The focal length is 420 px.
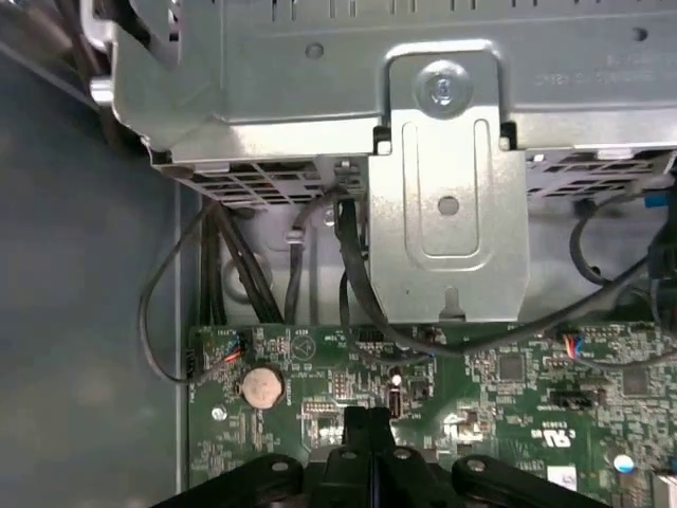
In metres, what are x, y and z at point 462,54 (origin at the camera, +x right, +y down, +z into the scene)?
(0.040, -0.064, 0.130)

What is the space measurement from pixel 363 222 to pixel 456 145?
0.039 metres

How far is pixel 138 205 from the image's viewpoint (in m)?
0.177

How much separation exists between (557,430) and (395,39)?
0.621 feet

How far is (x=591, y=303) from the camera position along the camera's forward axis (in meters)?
0.188

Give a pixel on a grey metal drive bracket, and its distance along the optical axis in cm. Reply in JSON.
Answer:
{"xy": [443, 189], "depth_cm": 12.9}

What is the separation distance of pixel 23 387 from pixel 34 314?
20 mm

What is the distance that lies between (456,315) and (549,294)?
11.6cm

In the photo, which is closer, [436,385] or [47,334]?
[47,334]

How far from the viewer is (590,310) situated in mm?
207

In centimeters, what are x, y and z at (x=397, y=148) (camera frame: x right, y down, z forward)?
(1.9, -3.4, 13.1)

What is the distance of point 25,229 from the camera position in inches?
4.69

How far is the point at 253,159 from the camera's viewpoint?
13.8 centimetres

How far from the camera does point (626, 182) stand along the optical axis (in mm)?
181

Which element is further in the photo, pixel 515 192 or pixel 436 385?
pixel 436 385

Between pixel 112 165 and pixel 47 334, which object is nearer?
pixel 47 334

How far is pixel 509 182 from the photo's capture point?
12.8 cm

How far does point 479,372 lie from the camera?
205mm

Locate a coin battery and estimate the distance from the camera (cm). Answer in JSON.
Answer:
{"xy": [263, 387], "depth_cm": 20.6}
